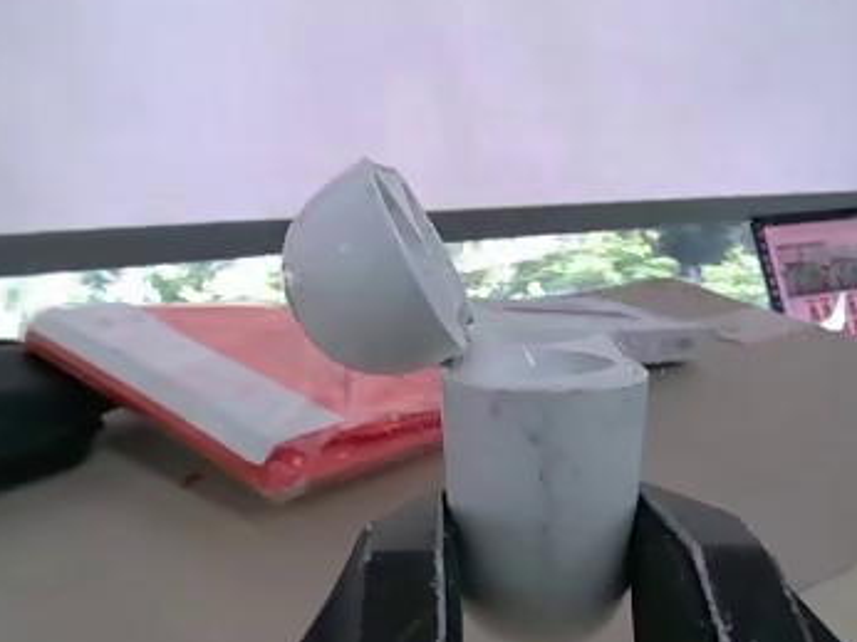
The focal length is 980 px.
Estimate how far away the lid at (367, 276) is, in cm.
9.7
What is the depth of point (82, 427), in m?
0.435
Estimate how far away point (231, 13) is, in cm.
68.5
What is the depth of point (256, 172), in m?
0.724
